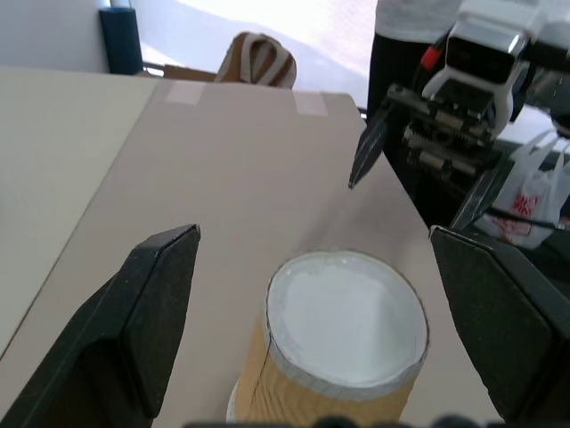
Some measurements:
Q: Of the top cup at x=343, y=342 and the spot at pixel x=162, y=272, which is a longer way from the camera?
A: the top cup at x=343, y=342
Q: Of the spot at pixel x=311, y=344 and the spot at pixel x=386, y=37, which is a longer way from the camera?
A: the spot at pixel x=386, y=37
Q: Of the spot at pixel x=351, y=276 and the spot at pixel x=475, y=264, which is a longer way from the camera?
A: the spot at pixel x=351, y=276
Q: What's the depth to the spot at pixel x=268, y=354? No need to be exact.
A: 4 inches
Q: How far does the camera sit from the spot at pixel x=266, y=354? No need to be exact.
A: 4 inches
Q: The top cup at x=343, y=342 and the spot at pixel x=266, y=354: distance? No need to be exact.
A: 1 inch
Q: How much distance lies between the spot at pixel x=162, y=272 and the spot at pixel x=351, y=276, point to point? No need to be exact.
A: 3 inches
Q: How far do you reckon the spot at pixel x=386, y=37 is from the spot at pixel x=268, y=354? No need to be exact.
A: 40 inches
